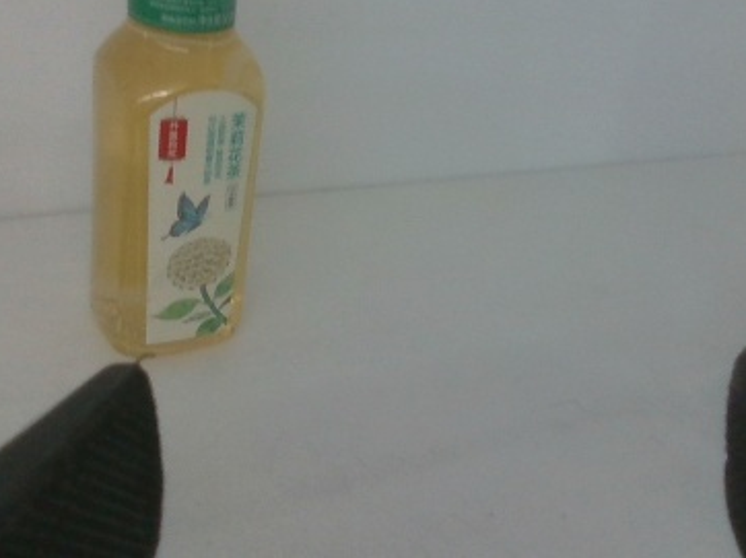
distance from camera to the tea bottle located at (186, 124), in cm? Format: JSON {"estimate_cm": 36}
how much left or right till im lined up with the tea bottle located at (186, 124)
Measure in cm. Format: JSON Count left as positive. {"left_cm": 9}
